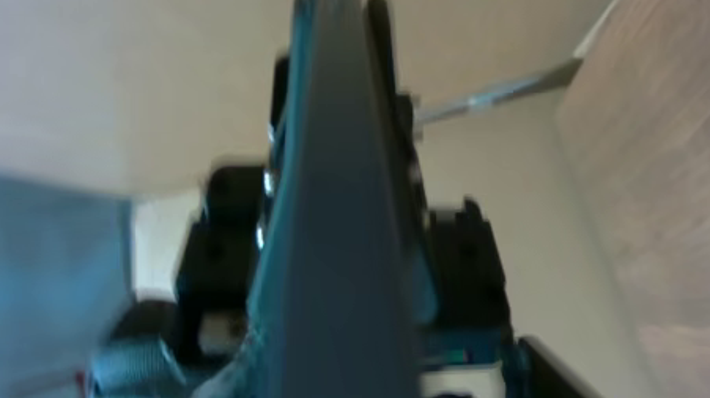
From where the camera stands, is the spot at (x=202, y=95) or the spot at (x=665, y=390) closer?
The spot at (x=202, y=95).
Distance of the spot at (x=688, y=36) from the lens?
Roughly 427 mm.
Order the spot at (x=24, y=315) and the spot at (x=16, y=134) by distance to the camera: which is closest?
The spot at (x=16, y=134).
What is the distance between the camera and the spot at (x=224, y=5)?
Roughly 436 mm.
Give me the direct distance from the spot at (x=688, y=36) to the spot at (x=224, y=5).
Roughly 414 mm.
